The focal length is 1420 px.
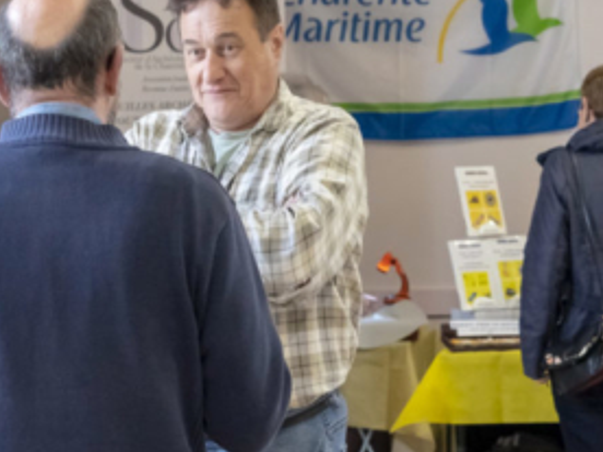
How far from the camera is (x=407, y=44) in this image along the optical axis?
596 cm

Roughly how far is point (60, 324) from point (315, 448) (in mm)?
791

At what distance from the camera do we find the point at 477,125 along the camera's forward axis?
19.4ft

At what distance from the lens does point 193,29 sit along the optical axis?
214 centimetres

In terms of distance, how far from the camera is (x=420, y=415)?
4.16 meters

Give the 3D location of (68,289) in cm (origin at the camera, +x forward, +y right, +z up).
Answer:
(141, -23, -6)

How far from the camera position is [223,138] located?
223 centimetres

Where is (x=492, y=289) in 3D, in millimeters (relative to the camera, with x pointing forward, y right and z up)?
(4397, 585, -196)

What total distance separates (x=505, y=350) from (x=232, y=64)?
7.35ft

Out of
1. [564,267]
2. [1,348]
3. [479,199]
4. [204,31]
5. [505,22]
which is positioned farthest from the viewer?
[505,22]

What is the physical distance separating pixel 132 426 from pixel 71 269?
0.17 meters

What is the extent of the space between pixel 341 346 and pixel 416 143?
3854mm

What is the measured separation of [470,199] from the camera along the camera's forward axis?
458 centimetres

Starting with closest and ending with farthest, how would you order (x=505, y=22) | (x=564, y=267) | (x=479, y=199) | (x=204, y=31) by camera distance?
1. (x=204, y=31)
2. (x=564, y=267)
3. (x=479, y=199)
4. (x=505, y=22)

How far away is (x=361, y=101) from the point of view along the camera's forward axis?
597 centimetres

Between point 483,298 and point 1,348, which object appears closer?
point 1,348

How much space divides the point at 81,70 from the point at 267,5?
2.32ft

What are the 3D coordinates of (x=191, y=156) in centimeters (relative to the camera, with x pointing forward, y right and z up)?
(223, -17, 11)

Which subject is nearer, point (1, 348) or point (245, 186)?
point (1, 348)

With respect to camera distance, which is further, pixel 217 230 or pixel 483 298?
pixel 483 298

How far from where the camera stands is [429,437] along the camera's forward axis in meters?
5.15

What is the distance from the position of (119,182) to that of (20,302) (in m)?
0.16

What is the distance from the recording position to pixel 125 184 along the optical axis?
56.7 inches
